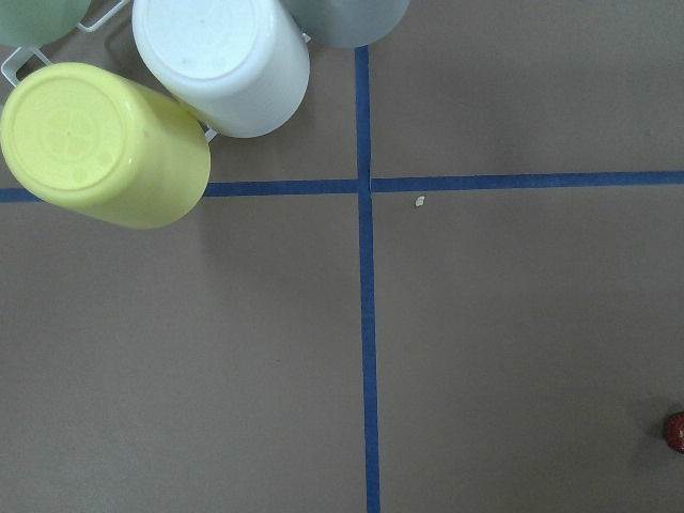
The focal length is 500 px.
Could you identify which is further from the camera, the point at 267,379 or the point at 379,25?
the point at 267,379

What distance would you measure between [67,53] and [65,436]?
0.890ft

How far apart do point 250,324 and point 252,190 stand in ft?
0.312

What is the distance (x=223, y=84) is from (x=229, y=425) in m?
0.251

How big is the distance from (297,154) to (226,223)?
7.1 cm

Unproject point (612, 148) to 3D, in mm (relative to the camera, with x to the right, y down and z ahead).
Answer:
(193, -80, 354)

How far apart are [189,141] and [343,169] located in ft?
0.427

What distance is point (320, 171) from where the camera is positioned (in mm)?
352

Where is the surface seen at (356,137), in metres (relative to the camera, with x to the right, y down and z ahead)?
(0.010, -0.086, 0.351)

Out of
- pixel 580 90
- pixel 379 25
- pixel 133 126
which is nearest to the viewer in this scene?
pixel 133 126

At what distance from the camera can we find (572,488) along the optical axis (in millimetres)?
366

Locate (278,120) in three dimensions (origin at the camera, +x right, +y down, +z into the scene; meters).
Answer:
(-0.034, -0.074, 0.264)

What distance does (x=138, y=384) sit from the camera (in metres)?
0.357

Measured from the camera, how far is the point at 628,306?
360 mm

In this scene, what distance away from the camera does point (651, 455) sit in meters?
0.366

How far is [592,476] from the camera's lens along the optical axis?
1.200ft

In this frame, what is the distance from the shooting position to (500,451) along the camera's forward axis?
1.193ft

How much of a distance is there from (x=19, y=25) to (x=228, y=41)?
0.144 m

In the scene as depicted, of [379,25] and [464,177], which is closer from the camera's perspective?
[379,25]

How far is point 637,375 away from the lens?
363 mm

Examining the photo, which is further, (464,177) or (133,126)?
(464,177)

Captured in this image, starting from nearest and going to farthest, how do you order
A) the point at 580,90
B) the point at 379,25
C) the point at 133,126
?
the point at 133,126 < the point at 379,25 < the point at 580,90

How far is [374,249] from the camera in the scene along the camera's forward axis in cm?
35.5
